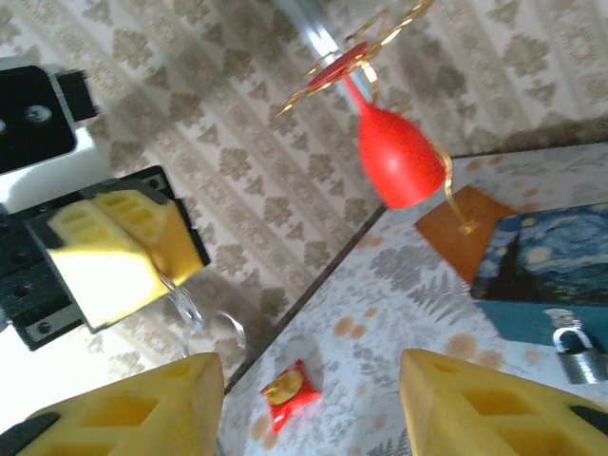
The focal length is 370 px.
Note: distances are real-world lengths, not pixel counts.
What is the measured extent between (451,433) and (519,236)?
40.8cm

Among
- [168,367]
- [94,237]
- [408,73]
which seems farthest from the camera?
[408,73]

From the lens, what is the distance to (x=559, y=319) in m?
0.34

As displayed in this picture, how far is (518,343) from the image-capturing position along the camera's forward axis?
0.40m

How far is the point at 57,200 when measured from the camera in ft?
0.59

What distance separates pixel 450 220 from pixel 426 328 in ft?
0.65

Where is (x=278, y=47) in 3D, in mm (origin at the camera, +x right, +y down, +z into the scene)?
(-59, -377, 773)

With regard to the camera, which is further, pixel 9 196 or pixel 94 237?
pixel 9 196

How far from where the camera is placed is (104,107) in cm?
64.6

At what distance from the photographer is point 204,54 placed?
712 millimetres

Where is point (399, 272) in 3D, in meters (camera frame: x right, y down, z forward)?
(0.157, 0.075, 0.630)

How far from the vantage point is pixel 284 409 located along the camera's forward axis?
0.53 meters

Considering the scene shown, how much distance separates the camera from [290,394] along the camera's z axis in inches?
21.25

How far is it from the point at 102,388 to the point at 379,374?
0.47 meters

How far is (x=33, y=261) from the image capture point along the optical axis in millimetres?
174

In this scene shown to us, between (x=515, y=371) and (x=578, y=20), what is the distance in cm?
44.4

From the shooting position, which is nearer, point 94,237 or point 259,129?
point 94,237

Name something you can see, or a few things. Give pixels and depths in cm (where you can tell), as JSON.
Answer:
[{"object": "blue swirl-painted tin", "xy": [551, 261], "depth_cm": 36.0}, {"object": "small silvery padlock", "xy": [575, 354], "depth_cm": 32.8}, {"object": "wine glass", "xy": [191, 312]}]
